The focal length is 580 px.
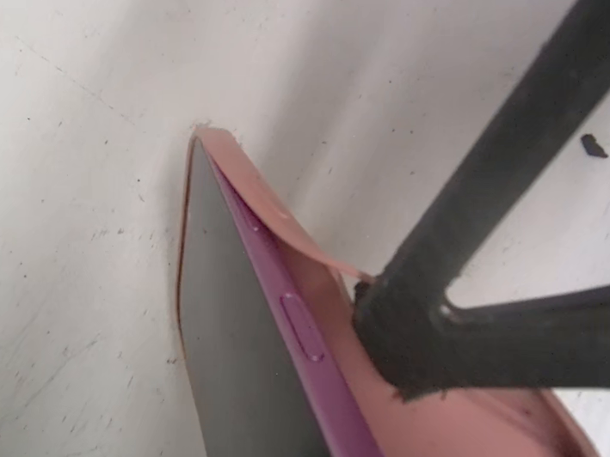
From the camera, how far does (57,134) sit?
0.833 feet

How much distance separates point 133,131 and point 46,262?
0.065 m

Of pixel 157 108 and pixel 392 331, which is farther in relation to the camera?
pixel 157 108

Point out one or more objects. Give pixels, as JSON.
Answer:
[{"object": "purple phone", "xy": [324, 410]}]

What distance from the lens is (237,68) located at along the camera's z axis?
25.0cm

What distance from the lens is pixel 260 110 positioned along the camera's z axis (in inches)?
9.59

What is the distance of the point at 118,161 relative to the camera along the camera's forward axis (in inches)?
9.68

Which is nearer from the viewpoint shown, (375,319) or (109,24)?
(375,319)

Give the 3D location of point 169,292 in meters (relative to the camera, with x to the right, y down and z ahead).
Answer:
(-0.056, 0.024, 0.228)

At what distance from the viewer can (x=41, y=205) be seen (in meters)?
0.245

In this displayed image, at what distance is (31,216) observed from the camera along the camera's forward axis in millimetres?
244

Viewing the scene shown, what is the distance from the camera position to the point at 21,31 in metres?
0.272

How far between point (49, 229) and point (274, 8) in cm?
13.4

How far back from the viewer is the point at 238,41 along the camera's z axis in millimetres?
253

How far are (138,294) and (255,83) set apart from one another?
0.316 feet

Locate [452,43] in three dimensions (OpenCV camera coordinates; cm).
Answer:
(5.6, -6.9, 24.0)

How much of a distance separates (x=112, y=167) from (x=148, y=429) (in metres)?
0.105
